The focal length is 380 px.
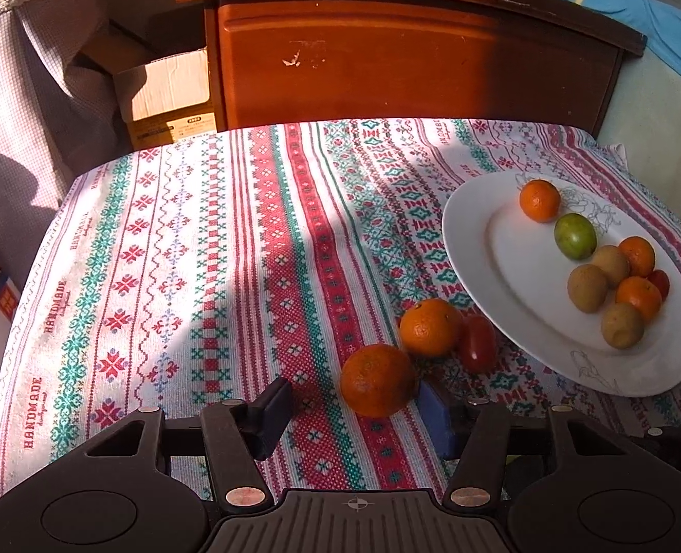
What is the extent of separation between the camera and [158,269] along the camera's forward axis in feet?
0.721

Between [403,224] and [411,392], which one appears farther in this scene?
[403,224]

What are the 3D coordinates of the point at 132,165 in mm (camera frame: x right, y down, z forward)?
(-180, -97, 288)

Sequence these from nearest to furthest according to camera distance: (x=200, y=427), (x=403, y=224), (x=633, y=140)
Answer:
(x=200, y=427)
(x=403, y=224)
(x=633, y=140)

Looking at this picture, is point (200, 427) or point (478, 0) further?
point (478, 0)

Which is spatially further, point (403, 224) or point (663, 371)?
point (403, 224)

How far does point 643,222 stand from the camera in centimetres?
27.8

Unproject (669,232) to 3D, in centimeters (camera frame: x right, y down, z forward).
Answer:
(31.1, -4.6, 26.4)

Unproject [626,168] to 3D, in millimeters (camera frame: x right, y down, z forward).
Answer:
(349, -139, 363)

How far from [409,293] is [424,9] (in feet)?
0.846

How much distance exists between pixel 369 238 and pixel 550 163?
233 millimetres

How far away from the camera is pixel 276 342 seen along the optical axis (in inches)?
7.43

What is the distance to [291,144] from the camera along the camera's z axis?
1.020 feet

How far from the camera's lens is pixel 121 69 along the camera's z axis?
38.8 centimetres

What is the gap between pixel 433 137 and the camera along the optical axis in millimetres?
339

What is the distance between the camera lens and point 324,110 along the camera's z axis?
1.109 feet

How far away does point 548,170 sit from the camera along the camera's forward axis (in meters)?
0.325

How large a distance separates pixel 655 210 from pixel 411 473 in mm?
355

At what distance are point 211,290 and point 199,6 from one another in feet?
2.117

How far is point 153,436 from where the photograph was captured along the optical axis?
0.081 m

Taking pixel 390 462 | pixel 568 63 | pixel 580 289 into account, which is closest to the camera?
pixel 390 462

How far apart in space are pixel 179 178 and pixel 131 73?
23.6cm

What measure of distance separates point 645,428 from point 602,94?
403 millimetres
